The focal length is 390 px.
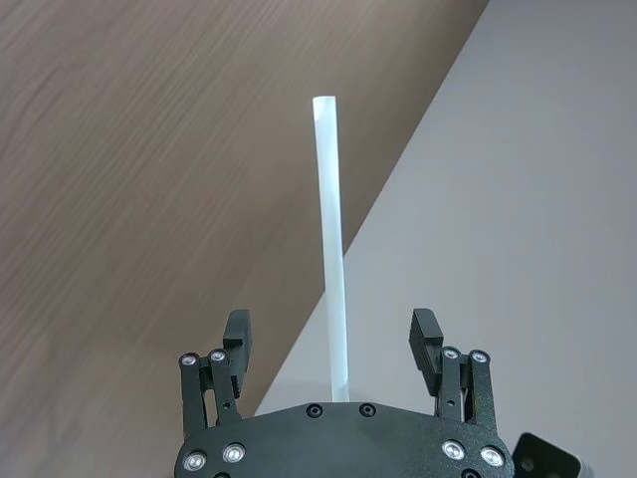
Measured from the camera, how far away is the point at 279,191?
515 mm

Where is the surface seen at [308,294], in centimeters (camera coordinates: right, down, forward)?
(-1.7, 9.7, 71.5)

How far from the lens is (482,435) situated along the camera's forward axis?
0.111 metres

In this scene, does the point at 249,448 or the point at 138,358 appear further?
the point at 138,358

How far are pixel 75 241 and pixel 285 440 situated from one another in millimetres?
280

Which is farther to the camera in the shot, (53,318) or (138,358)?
(138,358)

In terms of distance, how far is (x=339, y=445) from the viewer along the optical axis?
109mm

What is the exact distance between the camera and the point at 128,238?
0.354m

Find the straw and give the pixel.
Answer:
(330, 229)

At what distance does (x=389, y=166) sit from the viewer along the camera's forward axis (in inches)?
29.66

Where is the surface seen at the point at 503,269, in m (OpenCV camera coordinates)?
(0.297, 0.046, 0.625)

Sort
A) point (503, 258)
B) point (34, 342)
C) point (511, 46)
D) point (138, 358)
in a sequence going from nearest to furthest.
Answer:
1. point (34, 342)
2. point (138, 358)
3. point (503, 258)
4. point (511, 46)

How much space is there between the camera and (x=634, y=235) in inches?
21.88

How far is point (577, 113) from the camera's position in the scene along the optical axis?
0.642 metres

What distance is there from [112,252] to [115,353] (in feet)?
0.393

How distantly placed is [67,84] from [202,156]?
0.454 feet

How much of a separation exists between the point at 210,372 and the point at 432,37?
71.8 cm

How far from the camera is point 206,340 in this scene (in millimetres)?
520
